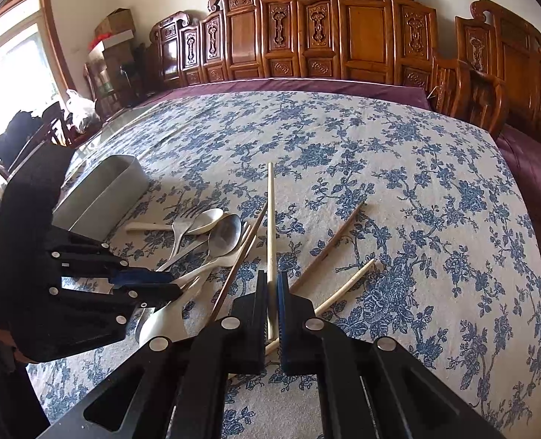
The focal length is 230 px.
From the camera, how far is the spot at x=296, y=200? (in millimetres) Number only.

256

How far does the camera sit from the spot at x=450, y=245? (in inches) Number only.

7.1

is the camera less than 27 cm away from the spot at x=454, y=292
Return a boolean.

True

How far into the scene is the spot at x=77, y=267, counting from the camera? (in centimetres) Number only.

12.8

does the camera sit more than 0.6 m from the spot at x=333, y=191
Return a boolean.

False

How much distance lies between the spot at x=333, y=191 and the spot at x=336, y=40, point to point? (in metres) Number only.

1.049

